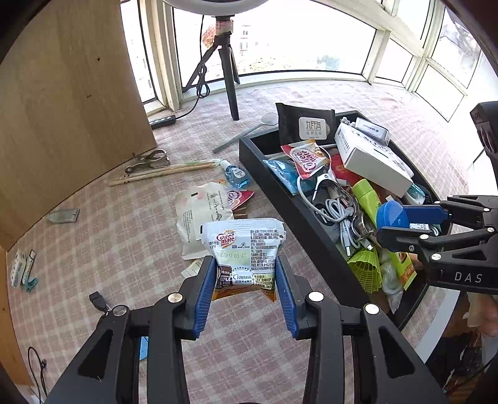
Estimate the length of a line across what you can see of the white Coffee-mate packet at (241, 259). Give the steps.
Physical size ≈ 4.7 cm
Edge pixels: (241, 293), (243, 219)
Size in pixels = √((243 − 241)² + (293 − 219)²) = 74 px
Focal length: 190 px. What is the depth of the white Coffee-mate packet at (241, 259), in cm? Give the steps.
Distance from the camera = focal length × physical size / size in pixels = 190 × 4.7 / 74 = 12.1 cm
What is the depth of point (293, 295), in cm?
7.8
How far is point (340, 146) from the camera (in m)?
0.259
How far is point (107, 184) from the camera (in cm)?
27.4
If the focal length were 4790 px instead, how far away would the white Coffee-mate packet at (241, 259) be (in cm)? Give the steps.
Distance from the camera = focal length × physical size / size in pixels = 4790 × 4.7 / 74 = 304.2 cm
